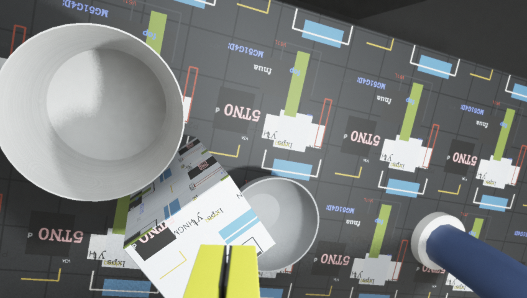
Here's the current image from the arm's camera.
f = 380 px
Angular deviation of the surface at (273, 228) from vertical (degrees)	58°
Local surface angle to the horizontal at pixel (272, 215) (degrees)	0°
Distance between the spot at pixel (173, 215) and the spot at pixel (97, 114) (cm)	21.8 cm
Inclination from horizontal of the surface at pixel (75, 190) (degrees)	87°
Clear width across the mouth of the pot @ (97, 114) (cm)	14.5 cm
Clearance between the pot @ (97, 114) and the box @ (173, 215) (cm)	1.3 cm
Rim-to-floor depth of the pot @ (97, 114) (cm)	12.9 cm
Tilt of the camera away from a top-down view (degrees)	20°
